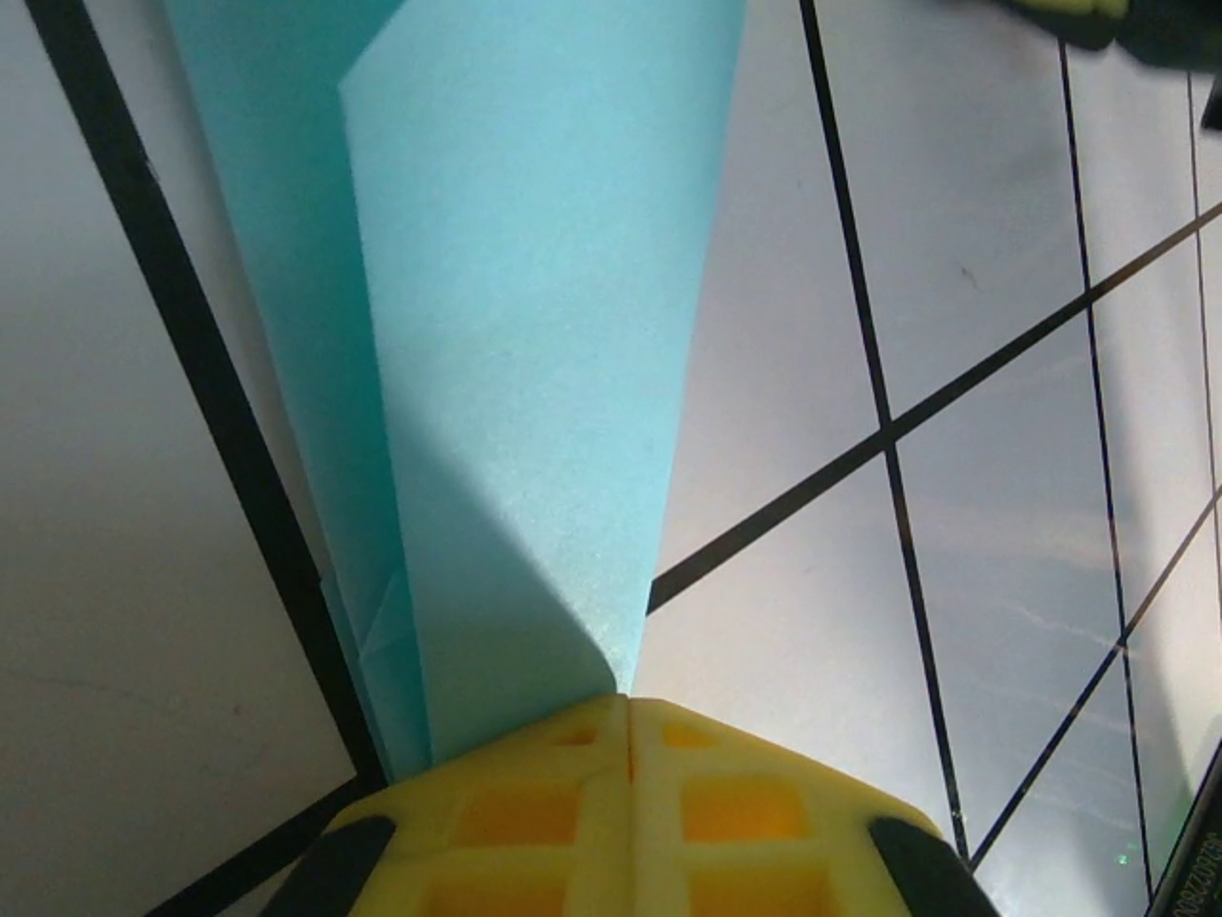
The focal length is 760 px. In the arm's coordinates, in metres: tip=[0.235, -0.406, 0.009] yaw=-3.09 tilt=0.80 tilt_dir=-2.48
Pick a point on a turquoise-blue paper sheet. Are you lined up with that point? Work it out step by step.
Turquoise-blue paper sheet: pixel (468, 186)
Going straight down, the gripper lands at: (604, 731)
Offset right in the image ≈ -0.021 m
Offset up in the image ≈ 0.063 m
Image right, in the arm's axes = (cos(yaw), sin(yaw)) = (cos(-3.09), sin(-3.09)) = (-0.999, -0.052)
Image up, in the arm's axes = (-sin(yaw), cos(yaw)) = (0.052, -0.999)
Move = offset right × image right + offset up × image up = -0.021 × (-0.999, -0.052) + 0.063 × (0.052, -0.999) = (0.024, -0.062) m
Goal = tip + move = (0.235, -0.406) + (0.024, -0.062) = (0.259, -0.468) m
Distance to move = √(0.024² + (-0.062)²) = 0.066 m
Lined up (within 0.02 m)? 0.066 ≥ 0.02, so no
